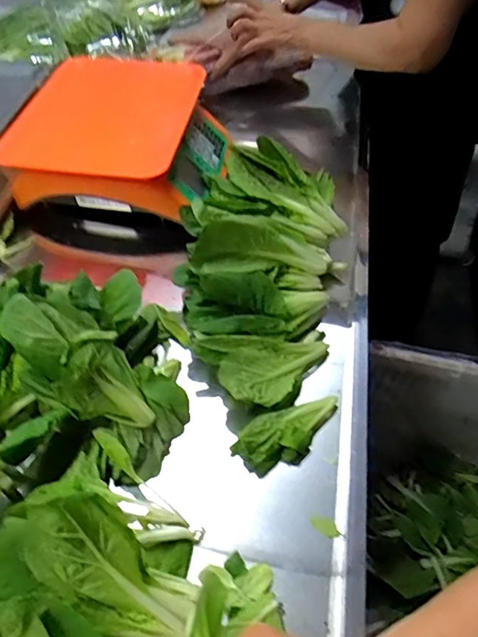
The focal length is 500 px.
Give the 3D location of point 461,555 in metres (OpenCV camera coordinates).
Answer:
(0.366, 0.389, 0.817)

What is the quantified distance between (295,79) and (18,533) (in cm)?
89.7

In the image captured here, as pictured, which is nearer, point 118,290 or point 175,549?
point 175,549

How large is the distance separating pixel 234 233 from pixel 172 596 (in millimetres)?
361

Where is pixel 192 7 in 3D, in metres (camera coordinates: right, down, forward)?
(-0.099, -0.659, 1.059)

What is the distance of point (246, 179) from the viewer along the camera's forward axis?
2.043 ft

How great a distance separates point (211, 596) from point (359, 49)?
0.752 m

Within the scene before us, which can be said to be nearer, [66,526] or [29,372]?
[66,526]

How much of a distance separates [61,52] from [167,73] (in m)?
0.351

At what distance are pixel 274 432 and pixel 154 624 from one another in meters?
0.203

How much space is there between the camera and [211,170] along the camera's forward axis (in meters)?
0.746

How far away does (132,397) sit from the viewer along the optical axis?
0.496 m

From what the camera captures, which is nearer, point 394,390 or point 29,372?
point 29,372

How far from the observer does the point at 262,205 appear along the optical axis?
23.43 inches

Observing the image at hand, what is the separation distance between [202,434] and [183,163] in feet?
2.296

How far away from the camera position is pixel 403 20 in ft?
2.201

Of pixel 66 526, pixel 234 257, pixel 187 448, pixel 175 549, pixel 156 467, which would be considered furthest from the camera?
pixel 187 448

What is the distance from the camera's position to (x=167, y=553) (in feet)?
1.483

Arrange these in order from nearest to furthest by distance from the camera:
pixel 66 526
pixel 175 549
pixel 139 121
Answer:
pixel 66 526, pixel 175 549, pixel 139 121

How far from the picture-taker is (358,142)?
818 mm

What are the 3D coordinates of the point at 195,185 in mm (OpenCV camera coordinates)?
(-62, -189, 709)

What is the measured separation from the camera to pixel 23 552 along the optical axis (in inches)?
13.70

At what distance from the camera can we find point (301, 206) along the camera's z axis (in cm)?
62.2
